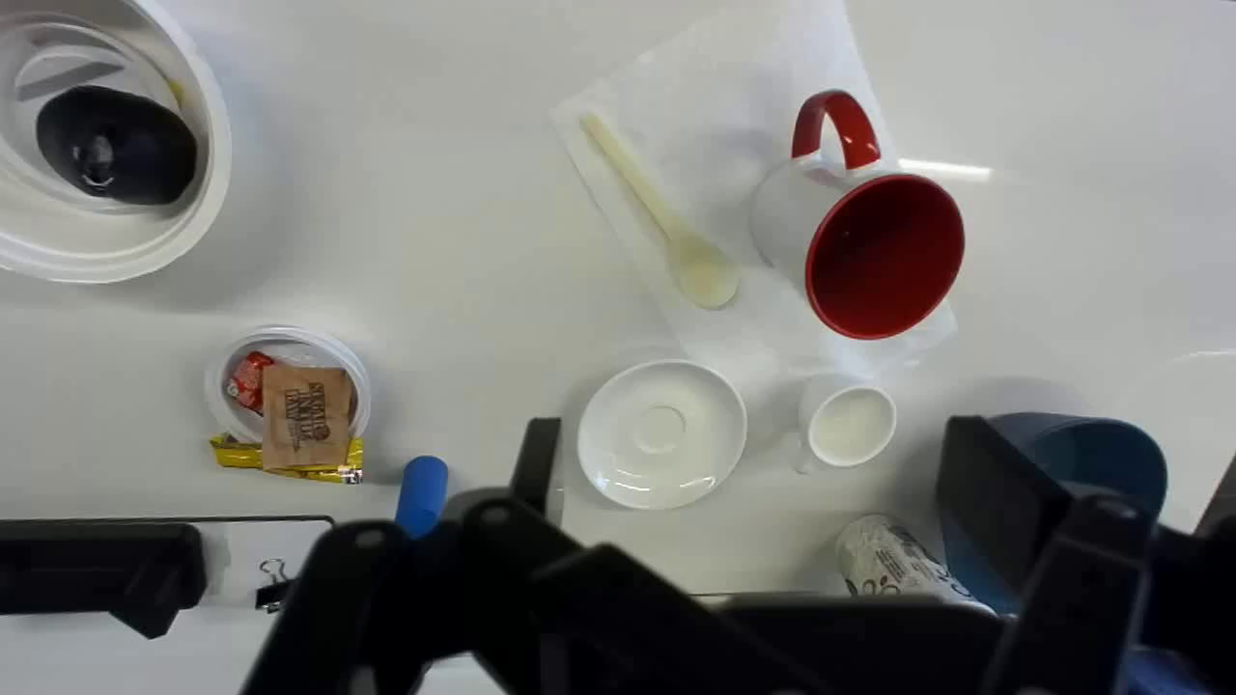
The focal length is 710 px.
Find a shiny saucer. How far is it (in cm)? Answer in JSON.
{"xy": [662, 433], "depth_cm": 50.8}
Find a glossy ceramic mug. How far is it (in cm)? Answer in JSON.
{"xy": [863, 241], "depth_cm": 43.0}
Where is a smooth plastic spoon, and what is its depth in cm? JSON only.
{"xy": [665, 216], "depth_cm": 44.4}
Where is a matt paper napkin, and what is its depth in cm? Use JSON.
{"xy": [720, 126], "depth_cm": 42.7}
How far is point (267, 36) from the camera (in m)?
0.371
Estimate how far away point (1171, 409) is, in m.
0.583
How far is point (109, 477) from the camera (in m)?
0.458
